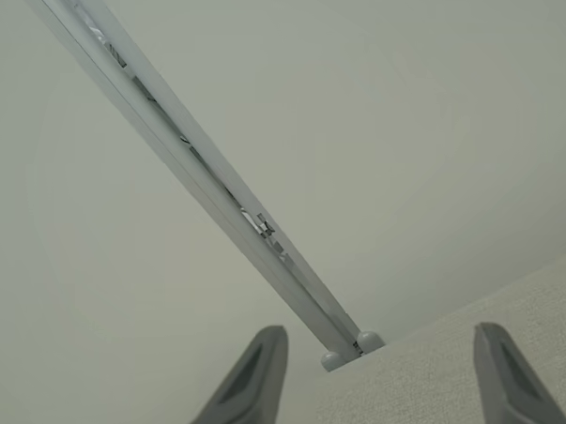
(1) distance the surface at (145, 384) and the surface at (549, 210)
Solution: Straight line: 0.770 metres.
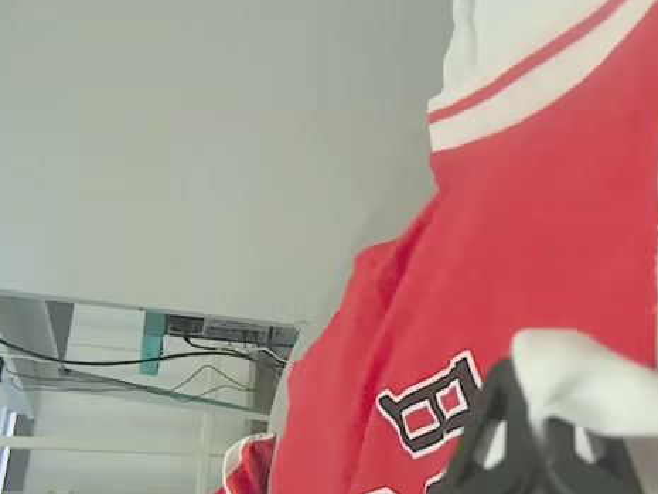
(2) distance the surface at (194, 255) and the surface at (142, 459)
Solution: Straight line: 1.747 metres.
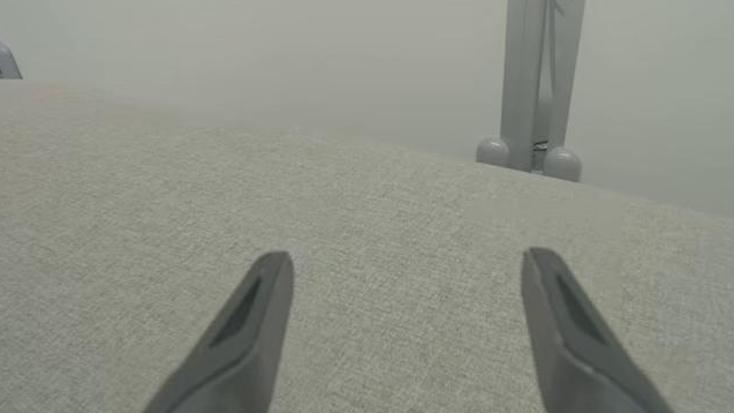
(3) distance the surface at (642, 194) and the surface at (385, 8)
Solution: Straight line: 0.336 metres.
